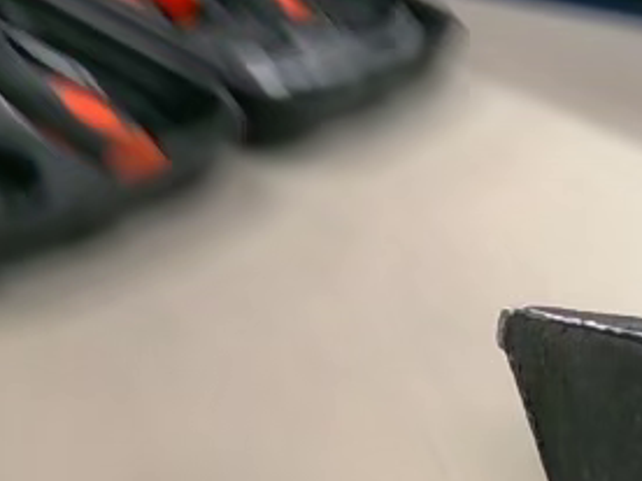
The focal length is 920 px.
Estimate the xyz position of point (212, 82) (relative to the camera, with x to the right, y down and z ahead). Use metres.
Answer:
(-0.037, -0.054, 0.313)

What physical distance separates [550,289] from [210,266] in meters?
0.106

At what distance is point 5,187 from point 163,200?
5.0 cm

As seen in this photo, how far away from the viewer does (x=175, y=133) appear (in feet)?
0.988

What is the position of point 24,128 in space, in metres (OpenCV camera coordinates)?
(-0.093, -0.036, 0.280)

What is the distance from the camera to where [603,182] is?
14.05 inches

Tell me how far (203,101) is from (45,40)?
74 millimetres

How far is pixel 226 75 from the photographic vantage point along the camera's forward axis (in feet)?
1.070

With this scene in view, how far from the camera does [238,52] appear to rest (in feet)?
1.151

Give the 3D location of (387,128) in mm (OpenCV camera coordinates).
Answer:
(24, -43, 368)

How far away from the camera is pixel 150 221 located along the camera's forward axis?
0.932 ft

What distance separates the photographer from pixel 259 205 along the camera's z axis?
1.001 ft

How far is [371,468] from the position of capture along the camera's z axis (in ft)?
0.714

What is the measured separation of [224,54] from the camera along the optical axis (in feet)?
1.130

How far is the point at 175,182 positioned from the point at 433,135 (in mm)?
121

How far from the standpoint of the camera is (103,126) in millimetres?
285
